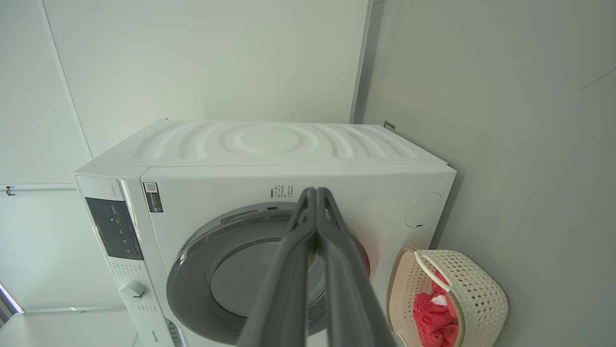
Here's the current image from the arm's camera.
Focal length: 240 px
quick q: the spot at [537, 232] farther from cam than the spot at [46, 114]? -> No.
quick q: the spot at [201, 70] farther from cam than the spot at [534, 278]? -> Yes.
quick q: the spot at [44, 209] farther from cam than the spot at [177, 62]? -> Yes.
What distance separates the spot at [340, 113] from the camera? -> Roughly 1005mm.
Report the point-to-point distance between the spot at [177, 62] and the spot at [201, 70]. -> Roughly 86mm.
